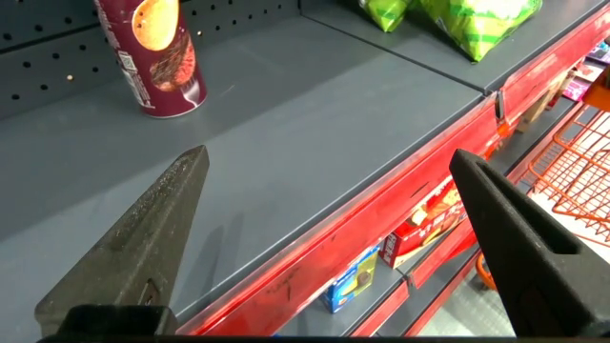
**Question:** does the point at (x=520, y=59) sit closer to the lens than the point at (x=232, y=317) does
Write 1 for yes and 0 for no.
**Answer:** 0

**Question:** For this photo, is the point at (x=272, y=150) or the point at (x=507, y=42) closer to the camera?
**Answer:** The point at (x=272, y=150).

**Question:** How far is the point at (x=418, y=24) from me, looking through this camera?
**Answer:** 39.2 cm.

**Question:** Guess how far the point at (x=354, y=17) is from the lens.
**Answer:** 40.8 cm.

**Question:** Range to the point at (x=414, y=35)?
**Answer:** 37.2 cm.

